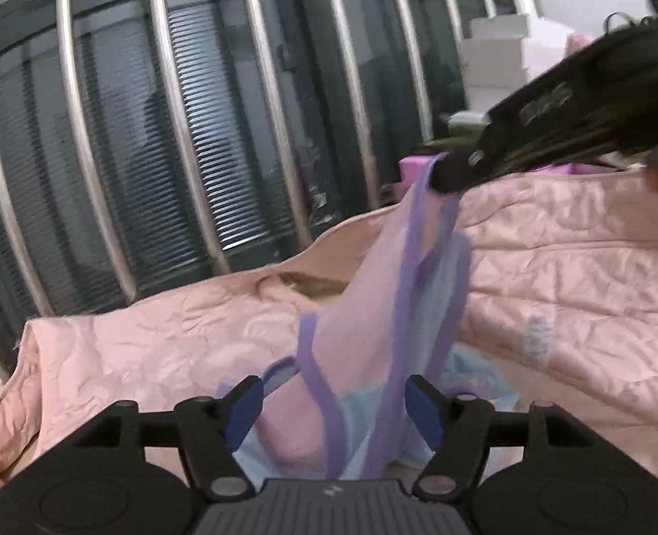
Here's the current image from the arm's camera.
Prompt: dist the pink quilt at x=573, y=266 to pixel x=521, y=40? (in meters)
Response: 0.374 m

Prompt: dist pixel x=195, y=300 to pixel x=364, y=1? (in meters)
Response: 0.619 m

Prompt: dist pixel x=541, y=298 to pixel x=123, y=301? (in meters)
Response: 0.534 m

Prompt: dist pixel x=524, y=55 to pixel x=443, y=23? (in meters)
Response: 0.220 m

